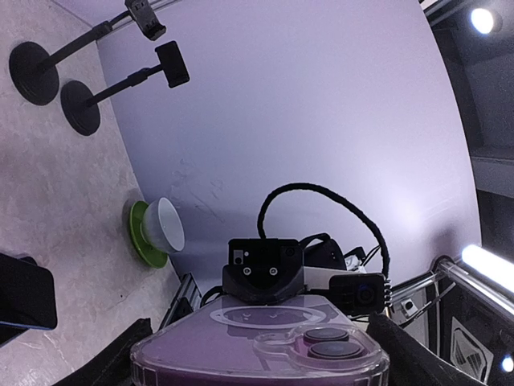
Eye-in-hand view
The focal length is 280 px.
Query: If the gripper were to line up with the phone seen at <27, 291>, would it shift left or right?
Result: left
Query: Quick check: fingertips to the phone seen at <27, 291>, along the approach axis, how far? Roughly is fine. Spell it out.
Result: nine centimetres
